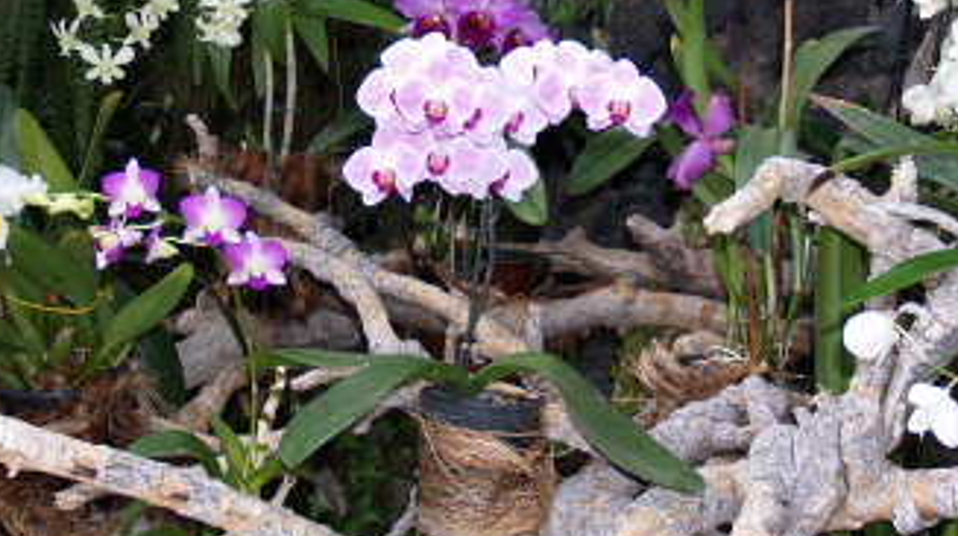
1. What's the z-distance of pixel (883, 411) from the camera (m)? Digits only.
1.77
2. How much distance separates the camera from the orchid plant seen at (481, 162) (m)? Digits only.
1.78
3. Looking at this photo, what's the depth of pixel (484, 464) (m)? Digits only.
1.77
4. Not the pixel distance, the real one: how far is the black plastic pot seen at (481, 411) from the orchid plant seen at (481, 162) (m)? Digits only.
0.26
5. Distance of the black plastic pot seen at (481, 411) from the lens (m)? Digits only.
1.76
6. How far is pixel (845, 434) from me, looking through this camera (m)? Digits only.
1.76
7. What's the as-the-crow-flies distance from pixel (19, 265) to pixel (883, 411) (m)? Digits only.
0.99
